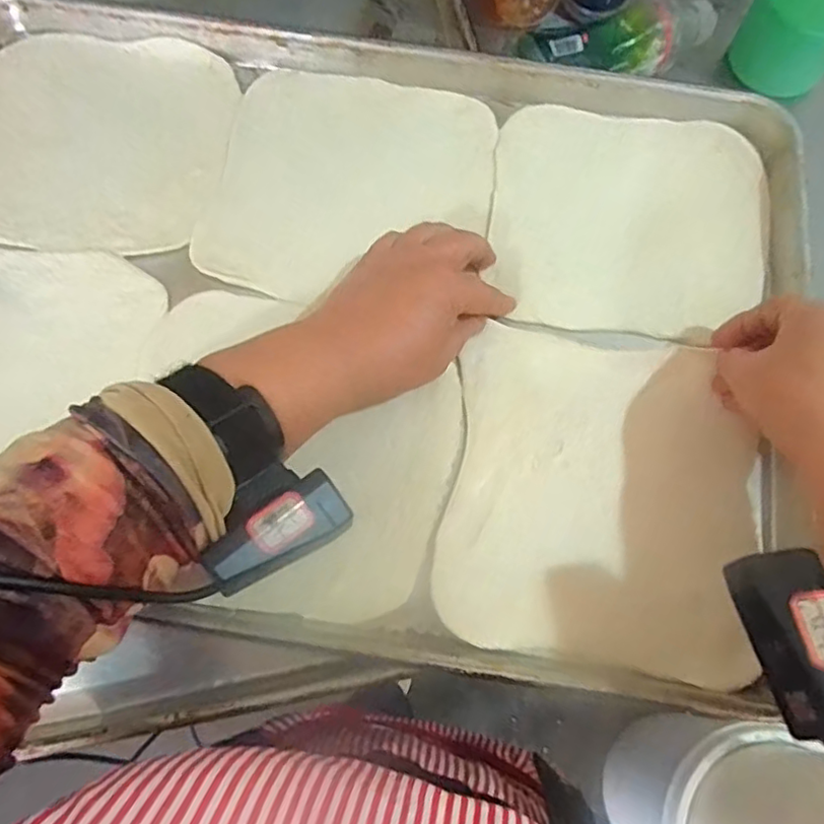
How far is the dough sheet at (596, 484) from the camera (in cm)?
37.1
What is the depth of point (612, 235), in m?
0.428
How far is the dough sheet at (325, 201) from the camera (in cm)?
44.1
